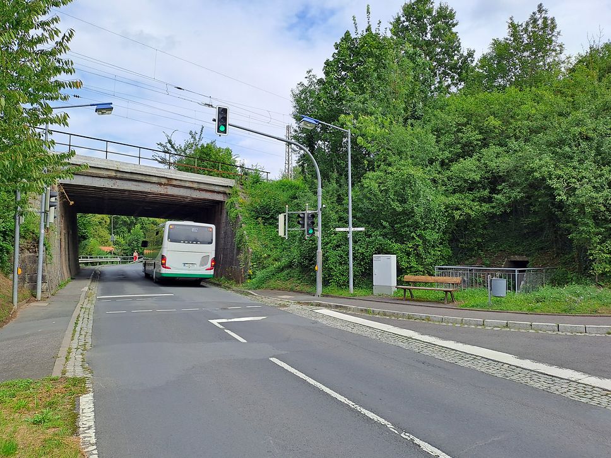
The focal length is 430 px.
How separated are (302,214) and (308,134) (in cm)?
1299

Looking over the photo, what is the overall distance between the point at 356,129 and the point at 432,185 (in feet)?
18.6

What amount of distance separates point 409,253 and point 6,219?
16145mm

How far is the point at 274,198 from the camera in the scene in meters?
29.4

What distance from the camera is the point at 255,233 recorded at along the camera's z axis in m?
27.0

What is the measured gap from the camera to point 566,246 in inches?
734

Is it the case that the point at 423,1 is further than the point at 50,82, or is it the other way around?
the point at 423,1

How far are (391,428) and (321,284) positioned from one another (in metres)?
14.3

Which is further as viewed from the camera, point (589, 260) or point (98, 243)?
point (98, 243)

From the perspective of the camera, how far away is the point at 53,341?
8828mm

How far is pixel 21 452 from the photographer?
3740mm

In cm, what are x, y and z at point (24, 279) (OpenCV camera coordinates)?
(-1113, 199, 1706)

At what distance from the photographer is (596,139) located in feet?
54.7

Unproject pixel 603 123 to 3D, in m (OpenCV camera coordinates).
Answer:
(11.68, -4.12, 16.88)

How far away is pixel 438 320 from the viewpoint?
40.0 feet

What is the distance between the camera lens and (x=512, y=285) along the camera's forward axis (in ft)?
54.3

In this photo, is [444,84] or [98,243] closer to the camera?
[444,84]

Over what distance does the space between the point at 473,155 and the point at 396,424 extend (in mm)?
21182

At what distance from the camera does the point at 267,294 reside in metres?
20.0

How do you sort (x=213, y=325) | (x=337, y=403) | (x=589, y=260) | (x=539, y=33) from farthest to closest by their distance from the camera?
(x=539, y=33), (x=589, y=260), (x=213, y=325), (x=337, y=403)

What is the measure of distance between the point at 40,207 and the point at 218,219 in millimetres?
15048

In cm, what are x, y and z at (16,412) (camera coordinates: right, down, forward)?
(-319, 203, 475)

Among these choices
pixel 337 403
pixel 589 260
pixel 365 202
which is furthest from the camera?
pixel 365 202
